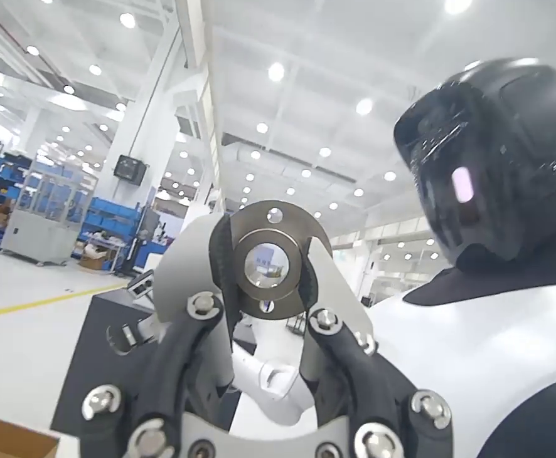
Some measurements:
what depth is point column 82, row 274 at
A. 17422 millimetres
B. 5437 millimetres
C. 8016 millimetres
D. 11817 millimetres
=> B
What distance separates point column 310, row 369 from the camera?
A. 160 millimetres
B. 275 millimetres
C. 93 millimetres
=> C
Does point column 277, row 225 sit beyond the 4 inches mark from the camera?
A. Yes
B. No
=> A
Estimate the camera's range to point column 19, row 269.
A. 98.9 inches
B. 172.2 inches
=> B
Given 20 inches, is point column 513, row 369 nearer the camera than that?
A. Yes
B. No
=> A
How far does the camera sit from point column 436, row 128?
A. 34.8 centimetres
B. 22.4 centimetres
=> A
